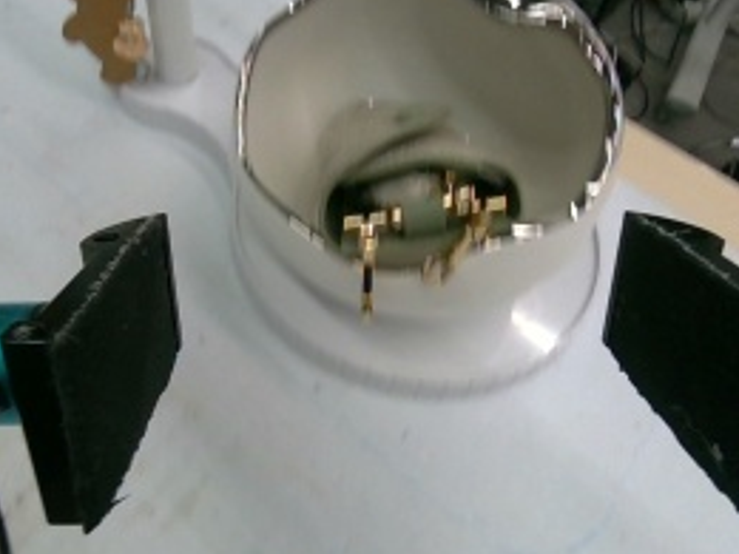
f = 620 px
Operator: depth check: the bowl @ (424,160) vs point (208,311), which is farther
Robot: point (208,311)
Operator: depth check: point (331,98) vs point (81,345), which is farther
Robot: point (331,98)
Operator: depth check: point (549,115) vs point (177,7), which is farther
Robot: point (177,7)
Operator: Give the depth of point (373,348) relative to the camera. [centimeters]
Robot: 23.8 centimeters
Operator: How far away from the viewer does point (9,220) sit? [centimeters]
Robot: 25.9 centimeters
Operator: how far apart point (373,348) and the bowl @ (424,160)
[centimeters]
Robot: 8.5 centimeters
